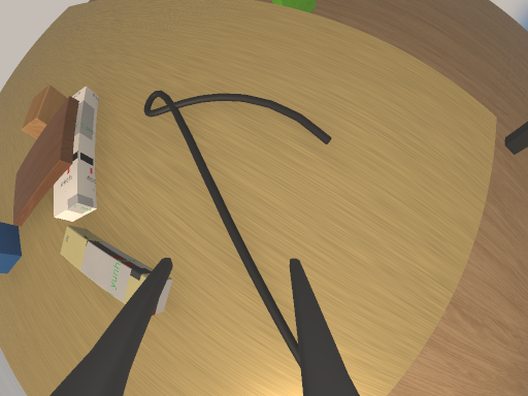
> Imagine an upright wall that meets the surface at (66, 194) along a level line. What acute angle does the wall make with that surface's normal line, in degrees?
0°
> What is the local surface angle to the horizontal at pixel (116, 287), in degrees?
0°
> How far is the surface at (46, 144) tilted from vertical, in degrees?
79°
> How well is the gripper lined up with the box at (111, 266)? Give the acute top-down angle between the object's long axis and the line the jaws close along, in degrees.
19°
